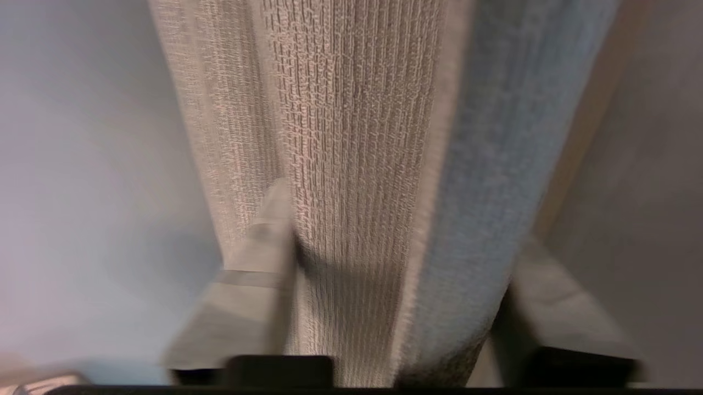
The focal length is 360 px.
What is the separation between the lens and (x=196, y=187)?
54.4 centimetres

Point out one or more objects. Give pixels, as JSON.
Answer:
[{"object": "beige-grey woven drape", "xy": [351, 164]}]
